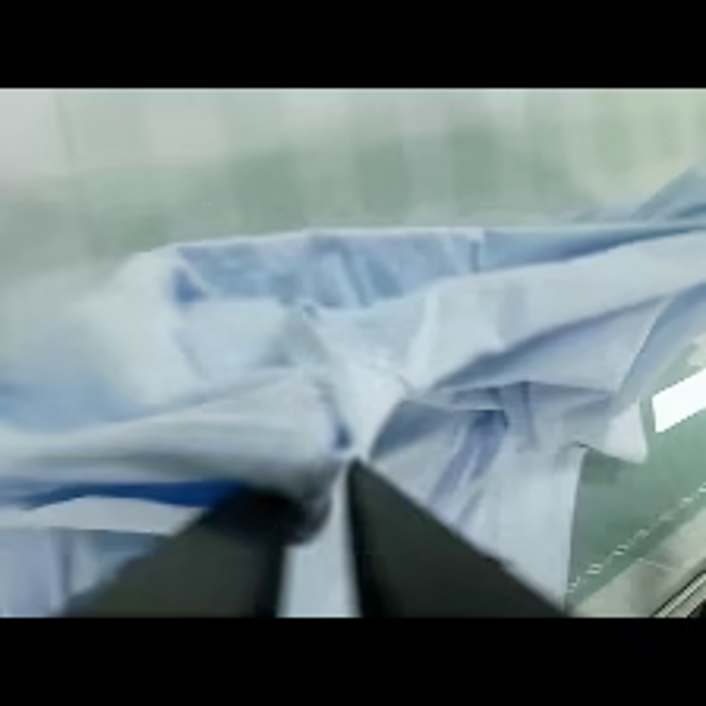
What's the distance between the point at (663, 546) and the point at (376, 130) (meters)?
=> 0.428 meters
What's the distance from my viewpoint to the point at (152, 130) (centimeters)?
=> 33.5 centimeters
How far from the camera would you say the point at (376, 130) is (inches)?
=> 16.2 inches
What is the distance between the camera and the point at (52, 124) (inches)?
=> 12.2 inches
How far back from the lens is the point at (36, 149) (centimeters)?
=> 30.6 centimeters
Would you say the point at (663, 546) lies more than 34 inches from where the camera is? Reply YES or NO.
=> NO
